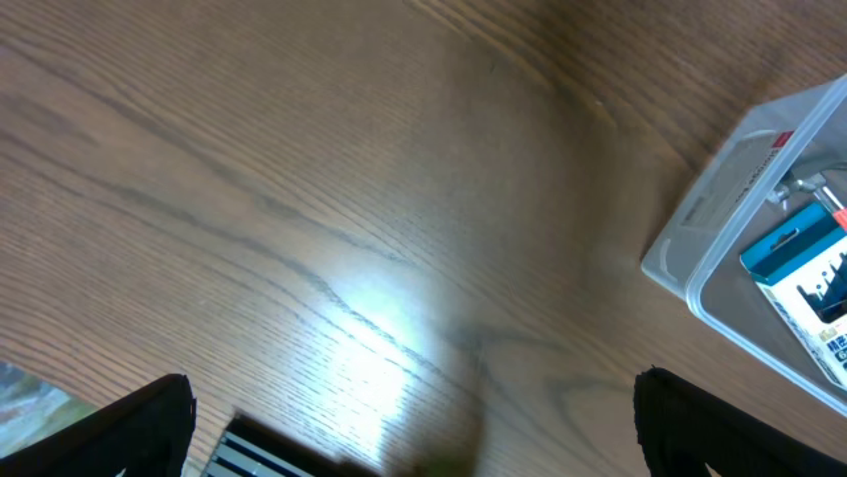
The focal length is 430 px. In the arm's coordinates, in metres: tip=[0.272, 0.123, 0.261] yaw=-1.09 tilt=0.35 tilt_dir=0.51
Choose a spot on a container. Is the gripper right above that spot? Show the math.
Container: pixel (789, 127)
Going straight down, the gripper lands at: (428, 244)
Gap right in the image ~ 0.231 m
Gap up in the image ~ 0.087 m
Image right, in the arm's axes = (cos(yaw), sin(yaw)) = (cos(-1.09), sin(-1.09)) = (0.462, -0.887)
Image up, in the arm's axes = (-sin(yaw), cos(yaw)) = (0.887, 0.462)
Move = gap right * image right + gap up * image up = 0.231 * (0.462, -0.887) + 0.087 * (0.887, 0.462) = (0.184, -0.165) m
Goal = tip + move = (0.272, 0.123) + (0.184, -0.165) = (0.456, -0.042) m
Length of the move = sqrt(0.184**2 + (-0.165)**2) = 0.247 m
Lined up (within 0.02 m)? 0.247 >= 0.02, so no
